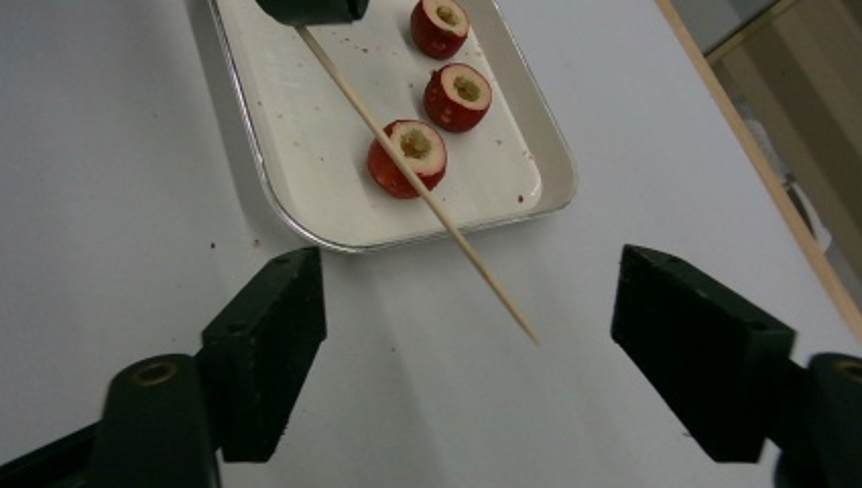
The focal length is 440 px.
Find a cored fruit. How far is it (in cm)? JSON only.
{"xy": [436, 45], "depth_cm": 21.5}
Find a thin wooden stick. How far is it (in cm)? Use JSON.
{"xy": [303, 33], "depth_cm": 10.0}
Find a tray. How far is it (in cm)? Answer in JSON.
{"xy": [511, 181], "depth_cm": 21.7}
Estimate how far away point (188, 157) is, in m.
0.151
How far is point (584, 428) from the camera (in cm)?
18.6
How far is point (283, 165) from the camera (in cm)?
16.4
